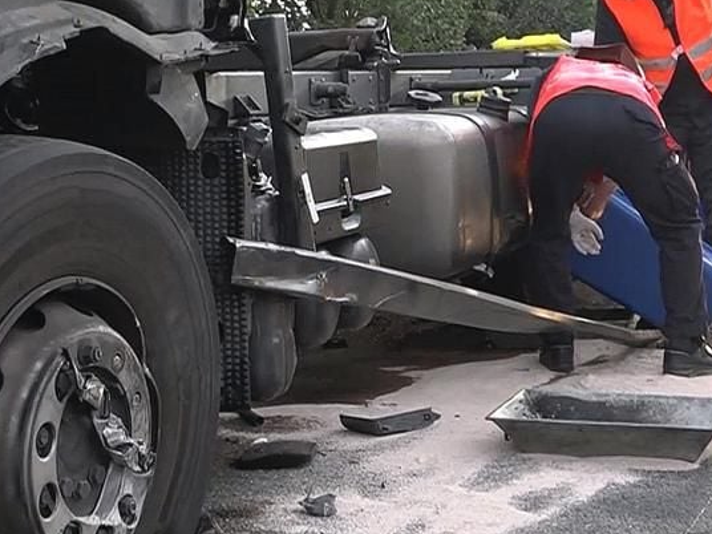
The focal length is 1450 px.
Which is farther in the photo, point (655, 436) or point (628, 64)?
point (628, 64)

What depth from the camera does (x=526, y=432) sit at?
4.49 metres

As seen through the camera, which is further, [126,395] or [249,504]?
[249,504]

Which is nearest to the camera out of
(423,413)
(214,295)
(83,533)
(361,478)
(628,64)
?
(83,533)

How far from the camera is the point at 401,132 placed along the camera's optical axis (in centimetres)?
518

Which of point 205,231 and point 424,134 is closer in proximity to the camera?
point 205,231

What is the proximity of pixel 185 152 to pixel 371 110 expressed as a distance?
8.06ft

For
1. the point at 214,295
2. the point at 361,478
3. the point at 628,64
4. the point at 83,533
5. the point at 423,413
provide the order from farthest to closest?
the point at 628,64 → the point at 423,413 → the point at 361,478 → the point at 214,295 → the point at 83,533

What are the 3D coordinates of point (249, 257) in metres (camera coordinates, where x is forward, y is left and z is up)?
(3.59, 0.27, 0.02)

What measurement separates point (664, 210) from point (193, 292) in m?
2.97

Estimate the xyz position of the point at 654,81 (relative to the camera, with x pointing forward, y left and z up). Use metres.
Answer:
(6.68, -1.35, 0.85)

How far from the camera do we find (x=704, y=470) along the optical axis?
4.32m

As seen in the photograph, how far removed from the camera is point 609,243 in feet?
20.3

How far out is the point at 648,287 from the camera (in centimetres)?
612

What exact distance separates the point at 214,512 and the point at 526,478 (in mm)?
930

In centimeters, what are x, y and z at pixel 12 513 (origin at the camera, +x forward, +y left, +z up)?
(255, 61, -44)

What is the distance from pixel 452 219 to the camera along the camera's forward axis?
5.25 m

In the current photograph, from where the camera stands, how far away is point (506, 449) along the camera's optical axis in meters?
4.58

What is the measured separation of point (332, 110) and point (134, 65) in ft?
7.93

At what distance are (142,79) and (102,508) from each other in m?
0.94

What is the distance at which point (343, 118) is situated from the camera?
17.0 feet

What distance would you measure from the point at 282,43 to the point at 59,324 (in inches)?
56.6

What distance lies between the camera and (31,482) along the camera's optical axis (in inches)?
101
